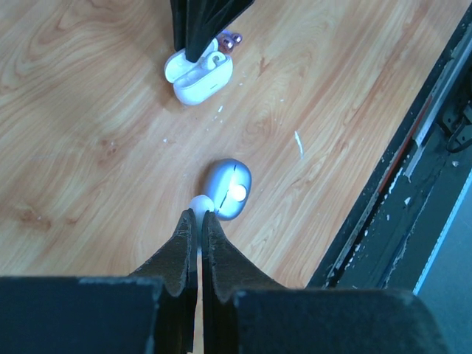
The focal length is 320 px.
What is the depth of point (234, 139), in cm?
34.7
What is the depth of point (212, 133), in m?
0.339
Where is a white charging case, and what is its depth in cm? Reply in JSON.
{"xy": [198, 81], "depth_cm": 29.3}
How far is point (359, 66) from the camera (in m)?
0.413
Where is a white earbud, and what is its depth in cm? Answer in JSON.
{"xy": [216, 57], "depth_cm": 30.3}
